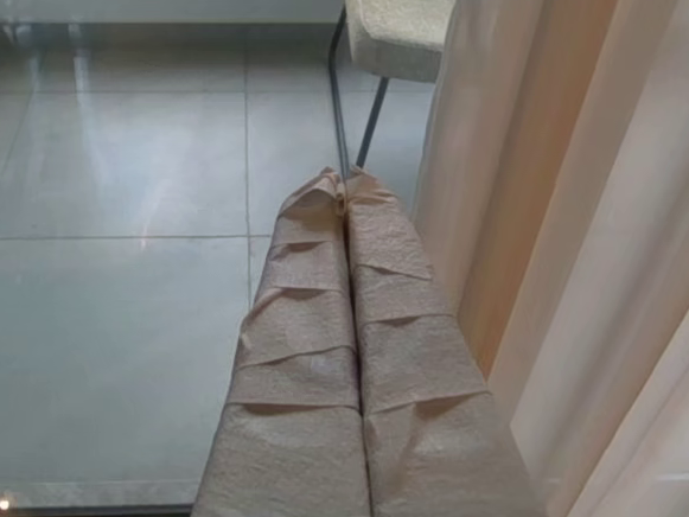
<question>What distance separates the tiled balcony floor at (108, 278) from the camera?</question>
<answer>about 1.45 m</answer>
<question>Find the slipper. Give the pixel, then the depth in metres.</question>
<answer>There isn't a slipper in this view.</answer>
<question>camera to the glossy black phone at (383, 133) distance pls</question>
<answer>The camera can't see the glossy black phone from here.</answer>
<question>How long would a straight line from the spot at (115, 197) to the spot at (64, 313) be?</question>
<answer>about 0.31 m</answer>
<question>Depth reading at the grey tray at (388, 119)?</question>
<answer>This image doesn't seem to have a grey tray in it.</answer>
